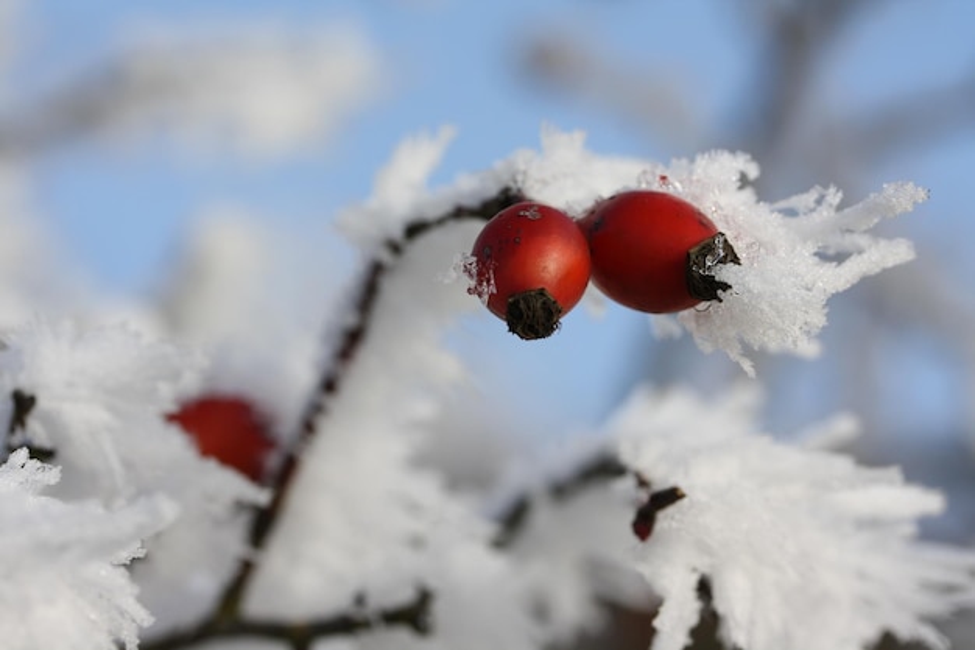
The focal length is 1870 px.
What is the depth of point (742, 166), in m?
0.181
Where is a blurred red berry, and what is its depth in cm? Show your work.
Position in the image: (228, 432)
Edges: (183, 404), (267, 459)
Size in the image = sqrt((267 - 183)**2 + (459 - 404)**2) = 100 px
Real size ~ 1.3 cm
Distance from the camera = focal length * real size / size in the image = 1870 * 1.3 / 100 = 24.3 cm
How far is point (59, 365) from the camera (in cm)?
18.7
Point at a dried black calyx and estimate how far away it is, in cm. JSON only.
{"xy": [707, 267], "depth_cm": 16.6}
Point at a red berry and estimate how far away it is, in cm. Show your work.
Position in the image: (654, 251)
Edges: (580, 223), (729, 287)
Size in the image = sqrt((729 - 580)**2 + (287 - 223)**2) = 162 px
Real size ~ 1.5 cm
Distance from the camera = focal length * real size / size in the image = 1870 * 1.5 / 162 = 17.3 cm
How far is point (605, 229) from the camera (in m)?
0.171
